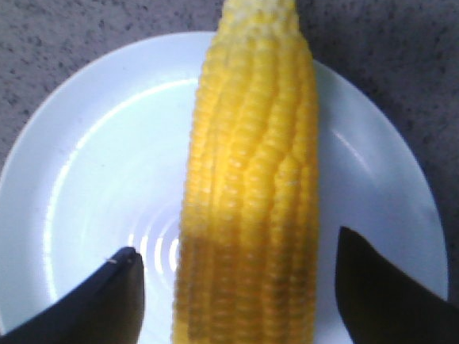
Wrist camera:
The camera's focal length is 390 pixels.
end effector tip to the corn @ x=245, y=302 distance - 1.0 cm
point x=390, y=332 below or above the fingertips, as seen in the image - below
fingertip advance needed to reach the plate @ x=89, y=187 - 6.6 cm
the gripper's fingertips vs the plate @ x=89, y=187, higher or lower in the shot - lower
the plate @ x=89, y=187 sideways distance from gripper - left 6.9 cm
